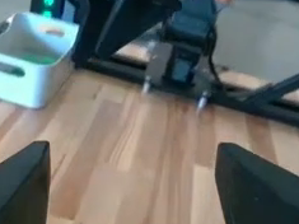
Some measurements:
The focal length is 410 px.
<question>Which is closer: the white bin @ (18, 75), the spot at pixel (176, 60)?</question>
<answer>white bin @ (18, 75)</answer>
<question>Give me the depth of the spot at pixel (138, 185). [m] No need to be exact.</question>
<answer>0.55</answer>
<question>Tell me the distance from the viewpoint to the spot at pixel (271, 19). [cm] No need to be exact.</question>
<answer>430</answer>
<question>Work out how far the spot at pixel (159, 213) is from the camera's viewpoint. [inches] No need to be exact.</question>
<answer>20</answer>
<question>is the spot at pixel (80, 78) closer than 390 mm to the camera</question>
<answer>no</answer>
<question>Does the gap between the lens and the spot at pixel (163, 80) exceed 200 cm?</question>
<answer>no</answer>
